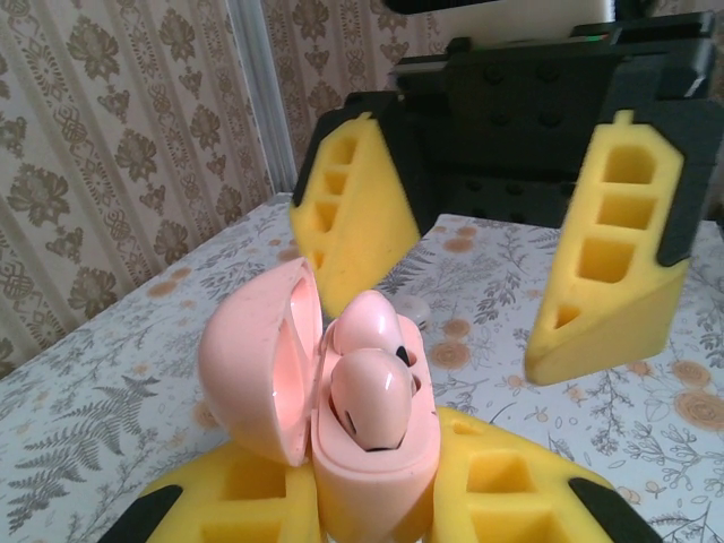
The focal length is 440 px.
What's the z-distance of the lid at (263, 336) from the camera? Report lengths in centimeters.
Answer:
6.4 centimeters.
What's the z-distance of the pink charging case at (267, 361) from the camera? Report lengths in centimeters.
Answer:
6.0 centimeters.
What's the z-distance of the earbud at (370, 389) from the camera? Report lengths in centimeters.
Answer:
6.4 centimeters.
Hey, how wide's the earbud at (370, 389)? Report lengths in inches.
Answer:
0.5 inches.
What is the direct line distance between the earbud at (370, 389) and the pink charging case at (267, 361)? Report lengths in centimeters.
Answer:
1.6 centimeters.
